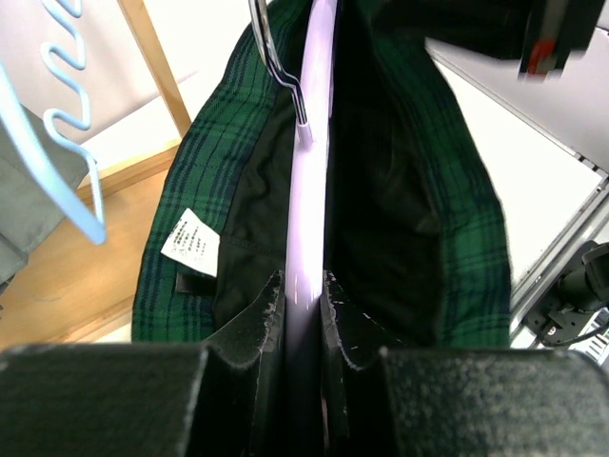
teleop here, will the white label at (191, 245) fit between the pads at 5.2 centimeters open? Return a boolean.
True

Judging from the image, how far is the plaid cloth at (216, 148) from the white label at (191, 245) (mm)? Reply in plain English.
The direct distance between the plaid cloth at (216, 148) and the white label at (191, 245) works out to 59 millimeters.

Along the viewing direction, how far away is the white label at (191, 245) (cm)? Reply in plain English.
The white label at (191, 245) lies at roughly 21.4 centimeters from the camera.

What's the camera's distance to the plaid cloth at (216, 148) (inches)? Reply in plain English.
The distance from the camera to the plaid cloth at (216, 148) is 8.7 inches.

